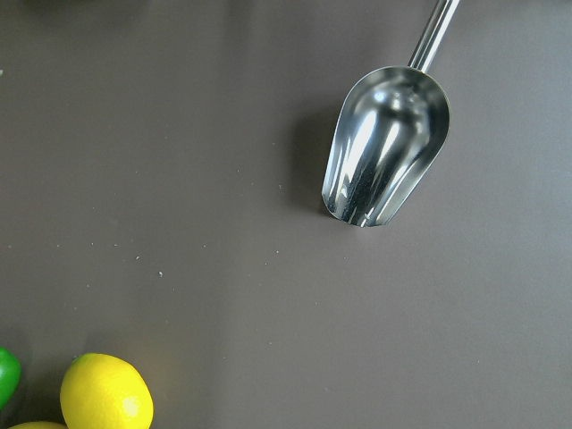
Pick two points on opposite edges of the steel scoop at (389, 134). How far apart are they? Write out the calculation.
Real size: about 19.0 cm
Opposite edges: (359, 225), (425, 27)
Size in the image = sqrt((425 - 359)^2 + (225 - 27)^2) = 209 px
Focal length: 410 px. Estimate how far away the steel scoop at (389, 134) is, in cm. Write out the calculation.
Distance = focal length * real size / size in the image = 410 * 19.0 / 209 = 37.3 cm
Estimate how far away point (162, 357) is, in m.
0.394
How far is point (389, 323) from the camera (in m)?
0.401
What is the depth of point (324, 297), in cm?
40.1
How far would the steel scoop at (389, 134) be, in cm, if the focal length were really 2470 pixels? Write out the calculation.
Distance = focal length * real size / size in the image = 2470 * 19.0 / 209 = 224.5 cm
